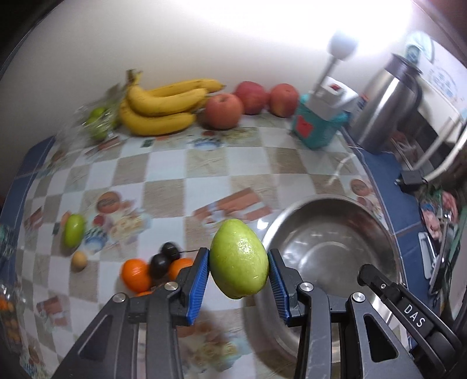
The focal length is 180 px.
grip width for the green pear-shaped fruit ... 36 mm
the steel bowl at pixel (x=336, y=248) ↔ the lamp at pixel (x=321, y=122) distance ... 205 mm
